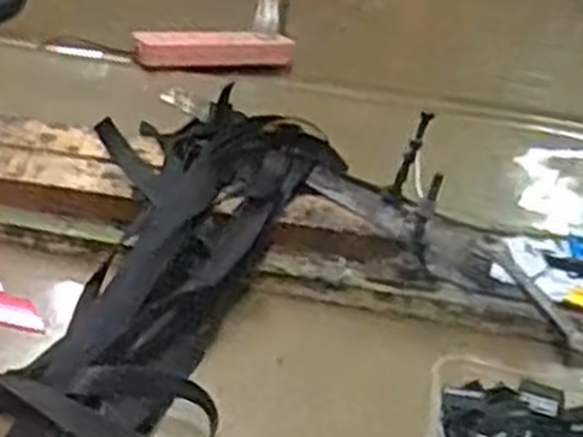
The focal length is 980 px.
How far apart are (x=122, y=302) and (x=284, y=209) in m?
0.14

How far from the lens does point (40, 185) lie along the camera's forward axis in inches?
24.90

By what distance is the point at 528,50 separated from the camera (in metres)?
1.43

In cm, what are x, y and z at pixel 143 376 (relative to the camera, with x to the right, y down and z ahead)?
(-8.6, 9.2, 55.7)

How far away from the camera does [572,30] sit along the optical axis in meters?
1.42

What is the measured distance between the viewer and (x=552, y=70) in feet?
4.73

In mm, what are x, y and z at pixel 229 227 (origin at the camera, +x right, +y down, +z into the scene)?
(-41, 6, 631)

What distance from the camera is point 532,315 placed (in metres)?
0.66

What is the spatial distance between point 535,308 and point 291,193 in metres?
0.18

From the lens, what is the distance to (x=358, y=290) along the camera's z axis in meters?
0.65

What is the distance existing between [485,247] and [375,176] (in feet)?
0.34

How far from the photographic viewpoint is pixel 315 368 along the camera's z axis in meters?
0.59

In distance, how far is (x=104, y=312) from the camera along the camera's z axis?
0.57 m

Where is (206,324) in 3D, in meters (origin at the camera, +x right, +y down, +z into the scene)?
(-0.053, 0.066, 0.601)

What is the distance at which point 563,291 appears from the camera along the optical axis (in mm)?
685
